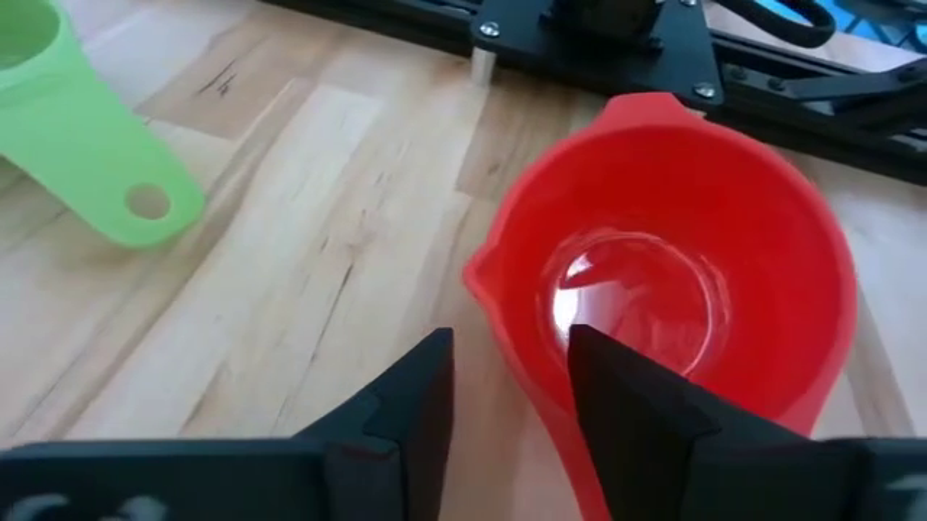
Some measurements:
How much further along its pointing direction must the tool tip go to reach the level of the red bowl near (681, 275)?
3.0 cm.
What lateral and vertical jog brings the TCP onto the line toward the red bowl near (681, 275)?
Right 5.2 cm, up 0.6 cm.
